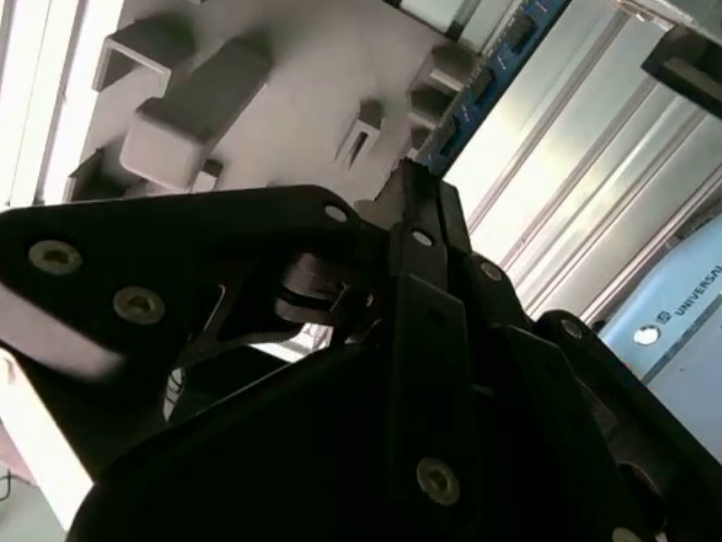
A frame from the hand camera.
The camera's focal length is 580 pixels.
Relative to the camera, the tray near (x=297, y=60) sits at a depth of 33.6 cm.
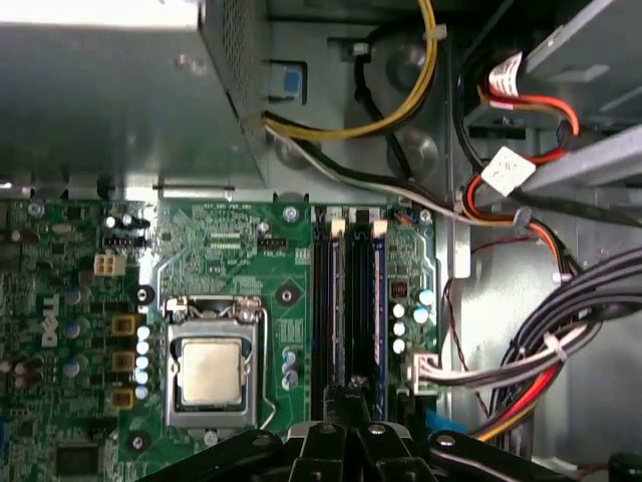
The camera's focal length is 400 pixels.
Relative to the camera, the green motherboard near (x=230, y=251) sits at a depth of 21.0 cm.
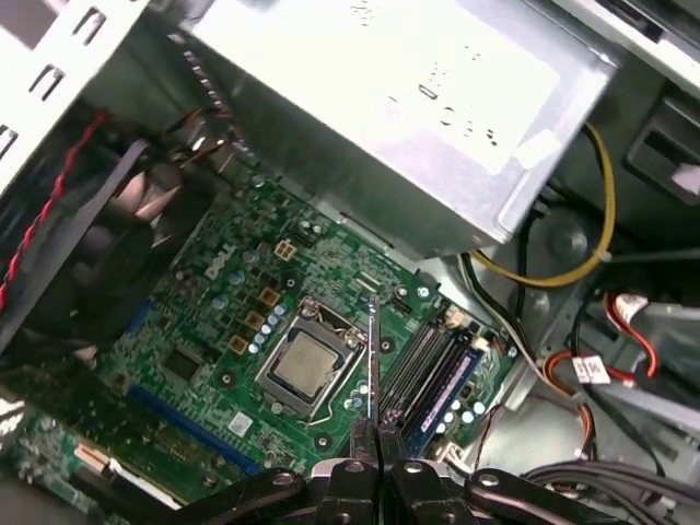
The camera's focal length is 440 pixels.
Relative to the camera, the processor socket near (x=305, y=368) sits at a depth of 27.9 cm.
